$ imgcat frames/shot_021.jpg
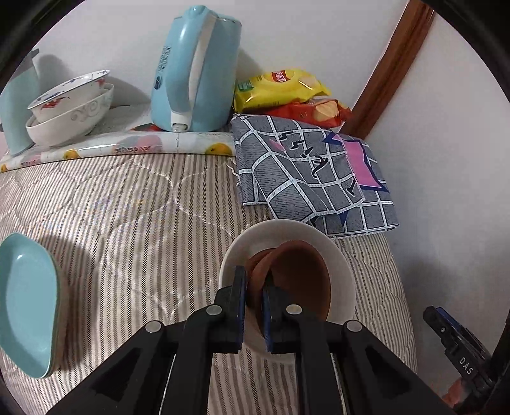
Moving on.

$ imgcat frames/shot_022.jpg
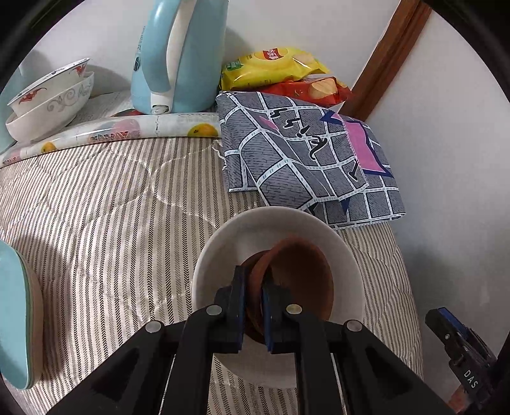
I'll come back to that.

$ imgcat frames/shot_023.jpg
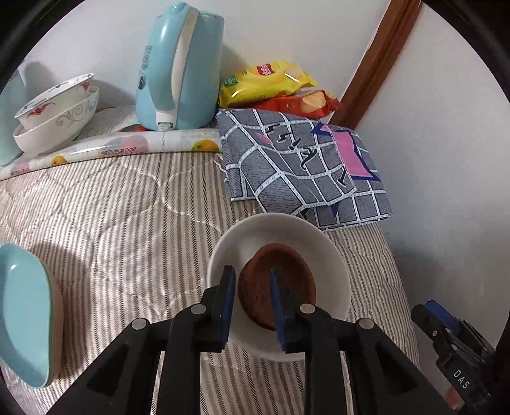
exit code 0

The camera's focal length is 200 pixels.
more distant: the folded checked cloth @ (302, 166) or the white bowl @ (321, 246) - The folded checked cloth
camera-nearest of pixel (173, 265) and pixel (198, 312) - Pixel (198, 312)
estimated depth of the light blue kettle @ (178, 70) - 18.7 cm
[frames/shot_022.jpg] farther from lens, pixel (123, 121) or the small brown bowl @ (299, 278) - Pixel (123, 121)
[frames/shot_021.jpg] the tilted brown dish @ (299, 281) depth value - 12.5 cm
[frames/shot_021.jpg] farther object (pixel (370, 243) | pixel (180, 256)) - Pixel (370, 243)
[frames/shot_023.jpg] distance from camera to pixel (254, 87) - 28.1 cm
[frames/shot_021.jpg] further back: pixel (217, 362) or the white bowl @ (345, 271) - The white bowl @ (345, 271)
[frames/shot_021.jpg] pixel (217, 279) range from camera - 18.6 cm
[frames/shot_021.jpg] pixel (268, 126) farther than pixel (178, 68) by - 9.5 cm
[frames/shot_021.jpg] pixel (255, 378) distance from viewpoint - 14.1 cm
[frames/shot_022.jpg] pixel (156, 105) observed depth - 20.4 cm
